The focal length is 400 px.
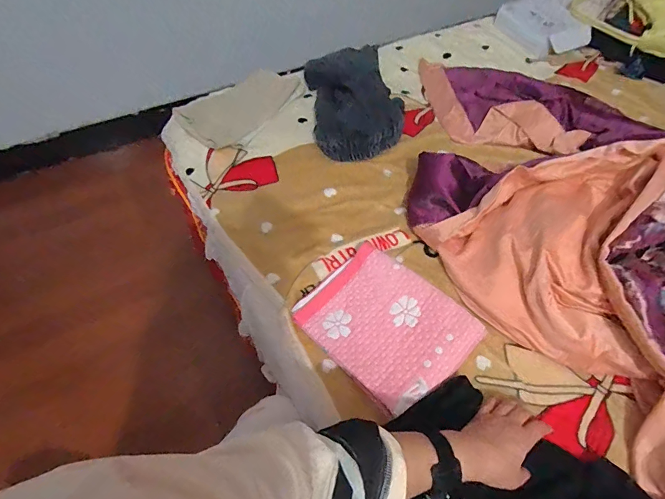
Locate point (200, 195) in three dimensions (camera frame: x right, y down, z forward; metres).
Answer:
(-0.283, -0.115, 0.873)

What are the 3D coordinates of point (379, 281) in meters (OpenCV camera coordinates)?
(0.079, 0.053, 0.654)

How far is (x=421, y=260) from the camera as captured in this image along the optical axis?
717 millimetres

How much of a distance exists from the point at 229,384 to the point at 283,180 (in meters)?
0.770

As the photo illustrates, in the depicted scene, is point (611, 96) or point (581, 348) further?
point (611, 96)

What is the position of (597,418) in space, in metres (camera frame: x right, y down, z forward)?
(0.373, 0.239, 0.539)

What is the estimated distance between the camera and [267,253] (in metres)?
0.752

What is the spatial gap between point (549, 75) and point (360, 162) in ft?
2.199

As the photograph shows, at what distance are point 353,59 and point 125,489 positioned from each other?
1.025 meters

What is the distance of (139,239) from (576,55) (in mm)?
1566

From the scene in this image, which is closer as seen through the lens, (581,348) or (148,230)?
(581,348)

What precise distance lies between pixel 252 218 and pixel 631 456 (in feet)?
2.322

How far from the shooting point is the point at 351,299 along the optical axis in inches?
25.65

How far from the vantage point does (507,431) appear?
1.537ft

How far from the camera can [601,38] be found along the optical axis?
1160 mm

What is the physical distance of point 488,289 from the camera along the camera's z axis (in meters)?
0.625

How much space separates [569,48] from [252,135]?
96.1 centimetres

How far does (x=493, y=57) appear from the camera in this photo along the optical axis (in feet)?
3.787

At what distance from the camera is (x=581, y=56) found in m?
1.146

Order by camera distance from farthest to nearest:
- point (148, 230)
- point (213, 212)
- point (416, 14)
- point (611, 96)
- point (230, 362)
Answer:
1. point (416, 14)
2. point (148, 230)
3. point (230, 362)
4. point (611, 96)
5. point (213, 212)

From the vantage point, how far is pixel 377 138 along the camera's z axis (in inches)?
33.52

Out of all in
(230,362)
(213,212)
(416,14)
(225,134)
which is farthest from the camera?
(416,14)

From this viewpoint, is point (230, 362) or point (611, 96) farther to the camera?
point (230, 362)
